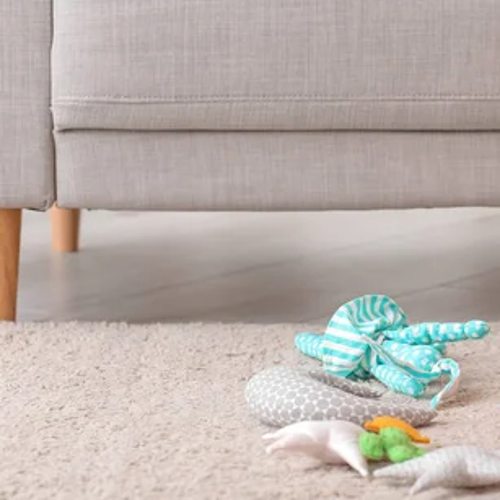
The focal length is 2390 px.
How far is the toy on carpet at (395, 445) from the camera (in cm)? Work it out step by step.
Endpoints: (359, 449), (423, 449)
Real size ≈ 5.9 cm
Apparent size = 423 - 359 = 64 px
Distance = focal length · real size / apparent size = 2390 · 5.9 / 64 = 220.3 cm
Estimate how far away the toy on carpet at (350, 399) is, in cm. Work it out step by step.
Endpoints: (251, 413), (435, 410)
Real size ≈ 17.9 cm
Apparent size = √((435 - 251)² + (413 - 410)²) = 184 px
Distance = focal length · real size / apparent size = 2390 · 17.9 / 184 = 232.5 cm
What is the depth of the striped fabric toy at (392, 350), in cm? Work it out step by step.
Endpoints: (297, 335), (454, 386)
Real size ≈ 17.5 cm
Apparent size = √((454 - 297)² + (386 - 335)²) = 165 px
Distance = focal length · real size / apparent size = 2390 · 17.5 / 165 = 253.5 cm
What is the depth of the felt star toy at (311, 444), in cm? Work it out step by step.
Endpoints: (262, 437), (368, 464)
Real size ≈ 10.2 cm
Apparent size = √((368 - 262)² + (464 - 437)²) = 109 px
Distance = focal length · real size / apparent size = 2390 · 10.2 / 109 = 223.7 cm
